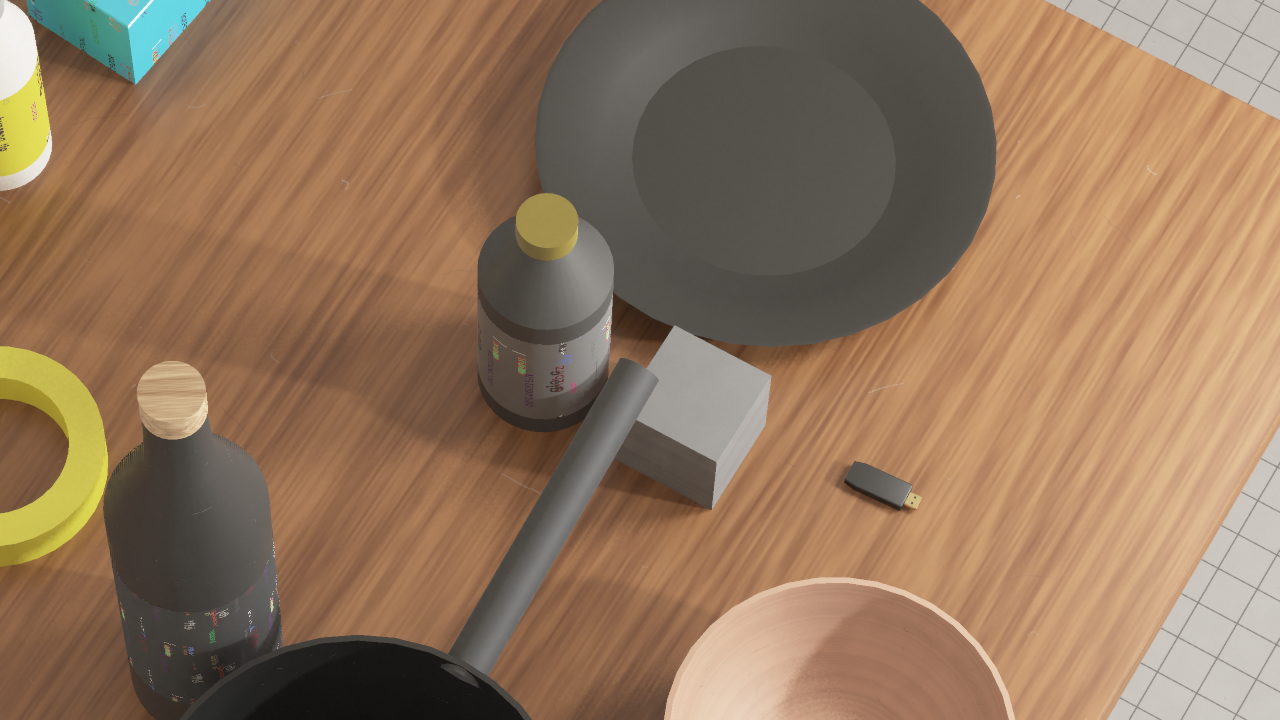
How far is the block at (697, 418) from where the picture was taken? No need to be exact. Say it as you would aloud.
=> two hundred twenty-eight centimetres
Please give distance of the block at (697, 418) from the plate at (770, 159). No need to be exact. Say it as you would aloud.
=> nineteen centimetres
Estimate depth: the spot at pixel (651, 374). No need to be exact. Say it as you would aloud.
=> two hundred nineteen centimetres
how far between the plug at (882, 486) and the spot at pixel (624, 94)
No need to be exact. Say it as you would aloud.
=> twenty-six centimetres
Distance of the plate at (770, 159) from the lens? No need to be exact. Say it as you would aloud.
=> two hundred forty-one centimetres
